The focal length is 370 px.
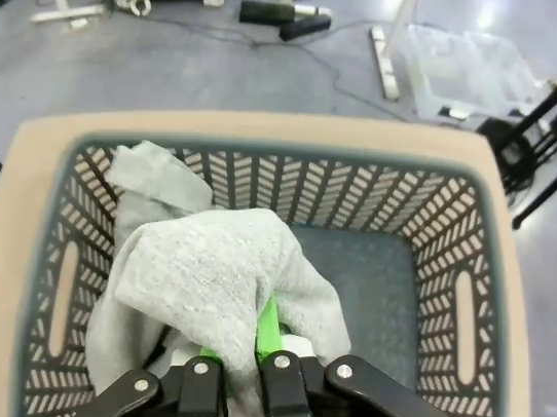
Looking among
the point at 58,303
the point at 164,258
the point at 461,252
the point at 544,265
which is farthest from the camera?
the point at 544,265

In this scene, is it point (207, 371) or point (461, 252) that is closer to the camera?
point (207, 371)

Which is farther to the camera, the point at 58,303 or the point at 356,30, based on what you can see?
the point at 356,30

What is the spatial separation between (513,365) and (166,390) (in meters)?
0.367

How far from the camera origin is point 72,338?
24.0 centimetres

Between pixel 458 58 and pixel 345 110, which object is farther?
pixel 458 58

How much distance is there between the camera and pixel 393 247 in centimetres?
34.9

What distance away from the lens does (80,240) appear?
256 mm

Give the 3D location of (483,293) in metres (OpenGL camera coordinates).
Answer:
(0.142, -0.056, -0.227)

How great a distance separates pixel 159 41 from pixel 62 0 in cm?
71.0

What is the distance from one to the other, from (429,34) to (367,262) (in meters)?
1.768

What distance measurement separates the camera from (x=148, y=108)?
4.810 feet

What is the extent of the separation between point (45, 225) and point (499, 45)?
2.285 meters

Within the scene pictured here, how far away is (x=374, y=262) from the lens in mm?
342

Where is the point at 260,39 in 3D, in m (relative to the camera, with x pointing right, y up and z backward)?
(-0.081, 0.823, -1.697)

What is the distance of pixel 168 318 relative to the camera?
0.370ft

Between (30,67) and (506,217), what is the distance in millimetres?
2064

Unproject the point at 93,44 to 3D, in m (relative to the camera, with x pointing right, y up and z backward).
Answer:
(-0.927, 0.848, -1.615)

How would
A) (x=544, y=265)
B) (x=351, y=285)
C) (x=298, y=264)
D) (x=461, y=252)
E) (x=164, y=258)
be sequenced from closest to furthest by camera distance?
(x=164, y=258) < (x=298, y=264) < (x=461, y=252) < (x=351, y=285) < (x=544, y=265)

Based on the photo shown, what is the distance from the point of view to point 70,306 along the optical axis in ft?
0.784

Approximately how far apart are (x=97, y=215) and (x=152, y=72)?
1.477m

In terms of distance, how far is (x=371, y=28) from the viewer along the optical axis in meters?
1.830

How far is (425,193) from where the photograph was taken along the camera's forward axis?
0.280 metres
